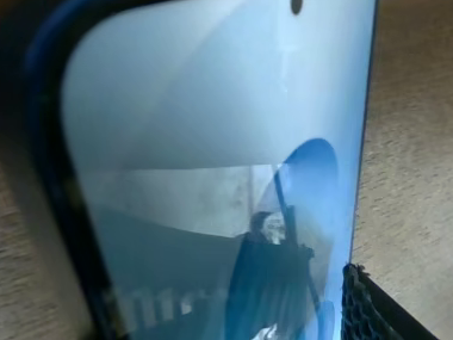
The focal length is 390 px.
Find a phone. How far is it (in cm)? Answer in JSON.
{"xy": [174, 84], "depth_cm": 6.3}
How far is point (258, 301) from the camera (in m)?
0.093
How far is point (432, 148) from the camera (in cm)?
12.6
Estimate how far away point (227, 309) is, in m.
0.088
